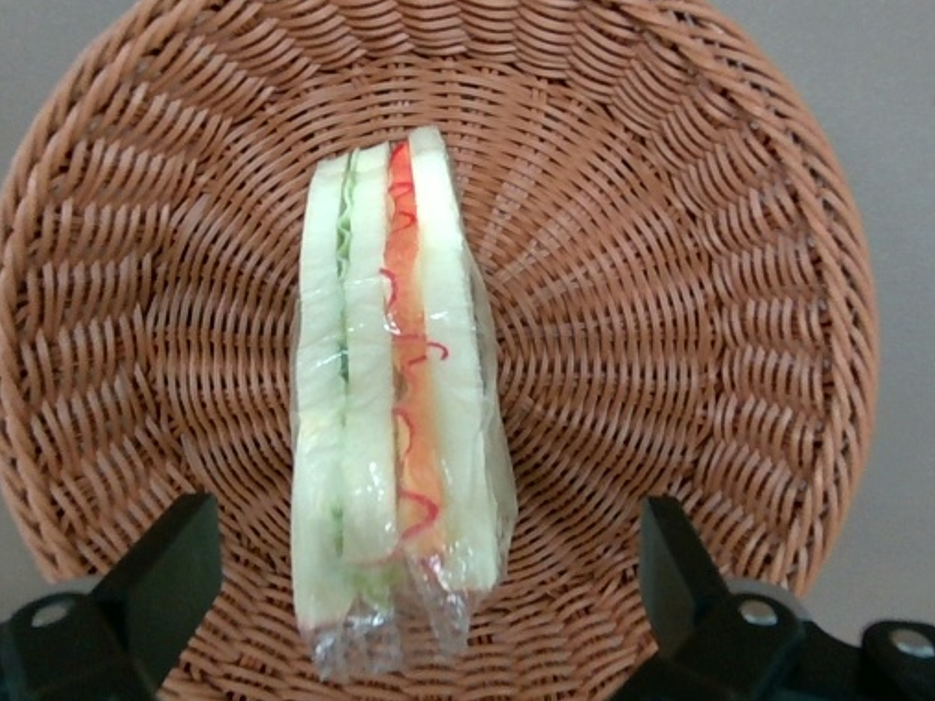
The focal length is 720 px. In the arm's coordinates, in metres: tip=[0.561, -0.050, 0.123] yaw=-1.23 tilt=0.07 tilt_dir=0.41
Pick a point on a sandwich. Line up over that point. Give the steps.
Sandwich: at (395, 401)
Spot straight below the gripper: (438, 491)
Offset right in the picture ~ -0.011 m
Offset up in the picture ~ 0.021 m
Picture right, in the arm's axes = (cos(yaw), sin(yaw)) = (cos(-1.23), sin(-1.23)) = (0.334, -0.942)
Picture up, in the arm's axes = (-sin(yaw), cos(yaw)) = (0.942, 0.334)
Move = offset right * picture right + offset up * picture up = -0.011 * (0.334, -0.942) + 0.021 * (0.942, 0.334) = (0.016, 0.017) m
New position = tip + move = (0.561, -0.050) + (0.016, 0.017) = (0.577, -0.033) m
Length of the move = sqrt(0.016**2 + 0.017**2) = 0.023 m
Lined up before moving (within 0.02 m)? 0.023 >= 0.02, so no
